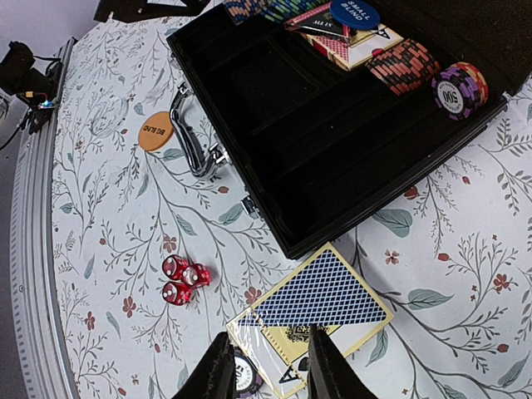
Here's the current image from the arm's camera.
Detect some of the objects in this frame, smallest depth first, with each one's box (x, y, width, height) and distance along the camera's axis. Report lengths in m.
- playing card box: [227, 244, 166, 155]; 0.165 m
- black poker chip: [234, 347, 30, 51]; 0.171 m
- red dice: [162, 282, 30, 24]; 0.200 m
- red dice: [183, 264, 29, 24]; 0.200 m
- red dice: [162, 255, 28, 25]; 0.208 m
- playing card box: [302, 24, 101, 47]; 0.211 m
- black poker case: [168, 0, 364, 259]; 0.212 m
- orange poker chip: [139, 111, 34, 41]; 0.280 m

